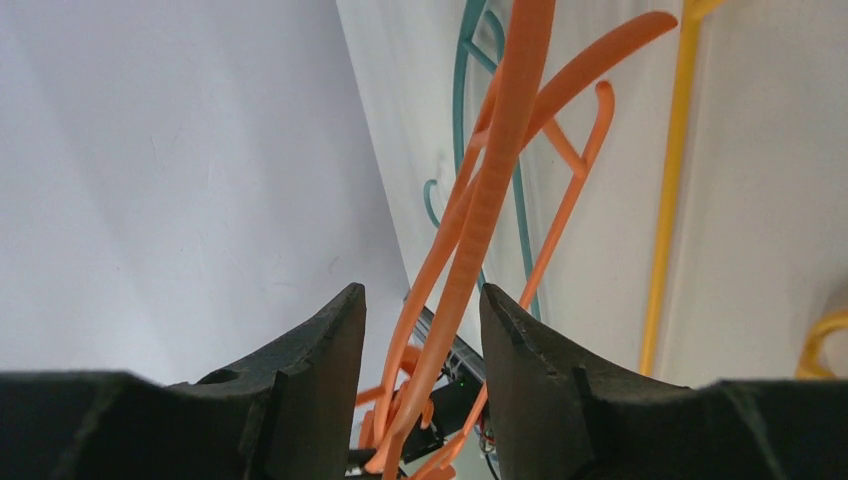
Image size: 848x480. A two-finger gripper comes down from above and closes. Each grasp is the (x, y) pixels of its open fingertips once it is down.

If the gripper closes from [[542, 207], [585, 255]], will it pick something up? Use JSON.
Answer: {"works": true}

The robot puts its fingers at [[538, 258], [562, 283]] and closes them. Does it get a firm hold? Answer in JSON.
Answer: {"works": false, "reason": "off_balance"}

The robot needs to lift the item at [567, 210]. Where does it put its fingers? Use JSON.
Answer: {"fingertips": [[549, 218], [575, 245]]}

